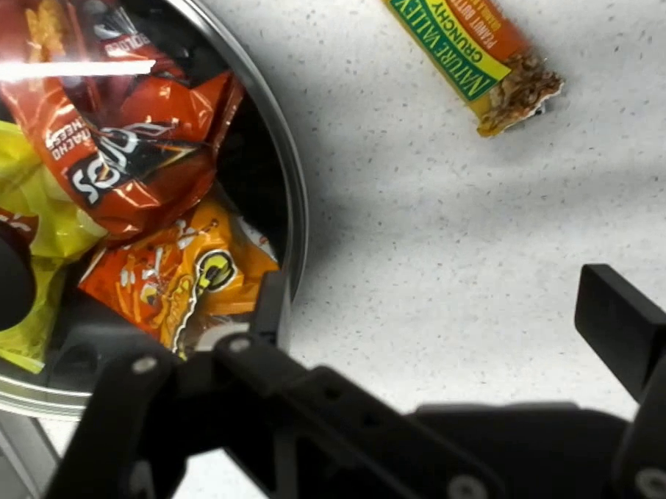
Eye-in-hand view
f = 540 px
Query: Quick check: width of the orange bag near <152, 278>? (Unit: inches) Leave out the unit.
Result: 2.3
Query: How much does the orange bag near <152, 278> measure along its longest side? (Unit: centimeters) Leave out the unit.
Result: 8.7
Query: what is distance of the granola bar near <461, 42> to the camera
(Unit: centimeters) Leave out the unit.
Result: 26.0
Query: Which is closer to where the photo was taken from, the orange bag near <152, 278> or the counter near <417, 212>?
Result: orange bag
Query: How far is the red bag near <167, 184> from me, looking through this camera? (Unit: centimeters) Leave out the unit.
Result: 26.5
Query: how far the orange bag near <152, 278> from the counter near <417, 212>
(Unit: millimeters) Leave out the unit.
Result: 159
